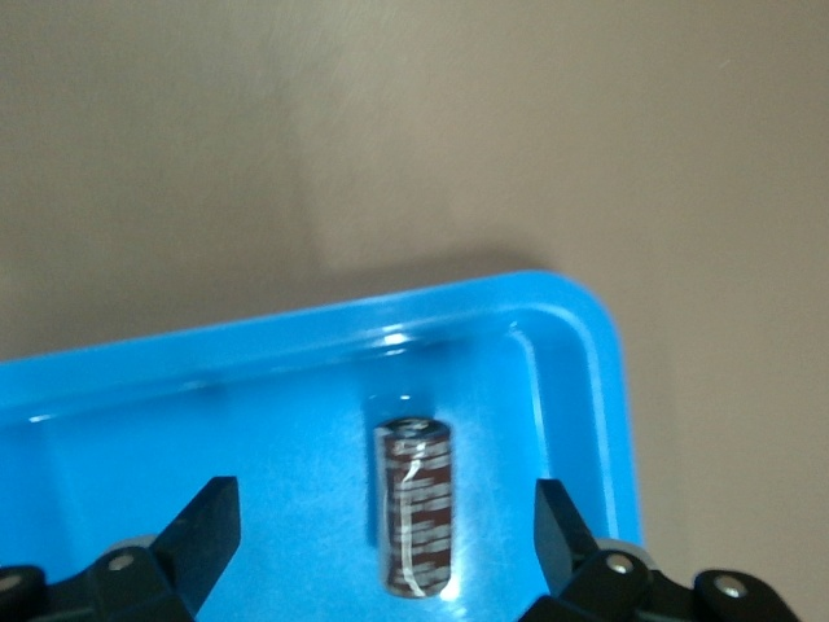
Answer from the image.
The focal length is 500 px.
I'm wondering whether the dark striped electrolytic capacitor is less wide than 0.012 m. -> Nope
The dark striped electrolytic capacitor: how long? Give it in meters. -> 0.07
From this vantage point, how far off is the dark striped electrolytic capacitor? Give it in meters. -> 0.18
